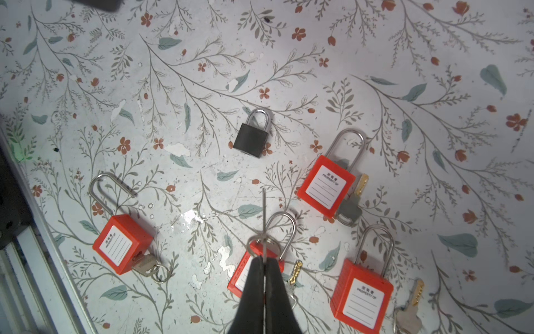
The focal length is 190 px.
If the key at pixel 407,321 should be pushed toward the black lock at pixel 251,139, do the fingers go on its right or left side in the camera image? Answer: right
If the key at pixel 407,321 is going to bump into the black lock at pixel 251,139 by moving sideways, it has to move which way in the picture, right or left? Answer: left
